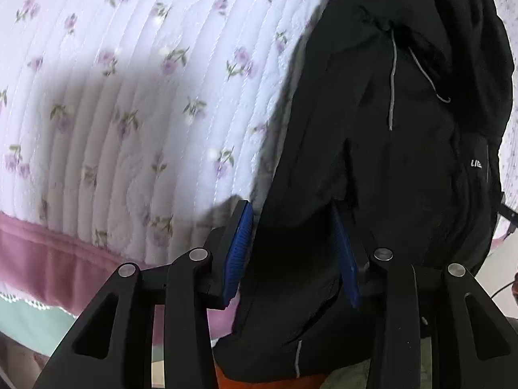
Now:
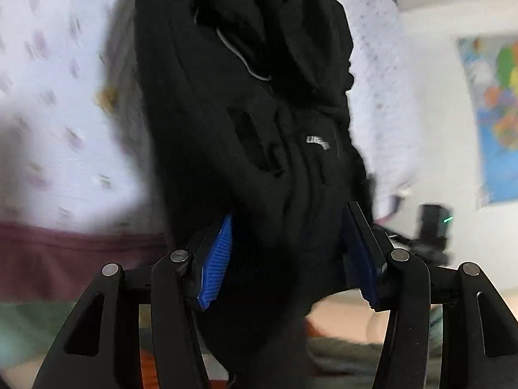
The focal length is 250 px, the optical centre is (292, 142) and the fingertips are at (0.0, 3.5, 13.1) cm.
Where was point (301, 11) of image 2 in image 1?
[480, 35]
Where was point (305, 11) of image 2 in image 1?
[482, 34]
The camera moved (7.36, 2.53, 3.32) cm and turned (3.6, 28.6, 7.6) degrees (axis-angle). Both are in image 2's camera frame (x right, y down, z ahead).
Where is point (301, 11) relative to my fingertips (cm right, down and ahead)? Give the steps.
Match in image 1: (480, 35)
Lens distortion: too large to triangulate
Depth ≈ 25.9 cm
Right of the camera ≈ 1.0 cm
Down from the camera ≈ -15.1 cm
Offset = (right, down, depth) - fingertips = (1.0, -15.1, 25.9) - (0.0, 3.5, 13.1) = (1.0, -18.6, 12.8) cm
Between the fingers? no
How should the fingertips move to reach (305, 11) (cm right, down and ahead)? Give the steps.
Match in image 1: (482, 34)
Lens distortion: too large to triangulate
Depth ≈ 27.1 cm
Right of the camera ≈ 1.6 cm
Down from the camera ≈ -15.8 cm
Offset = (right, down, depth) - fingertips = (1.6, -15.8, 27.1) - (0.0, 3.5, 13.1) = (1.6, -19.3, 14.0) cm
Between the fingers? no
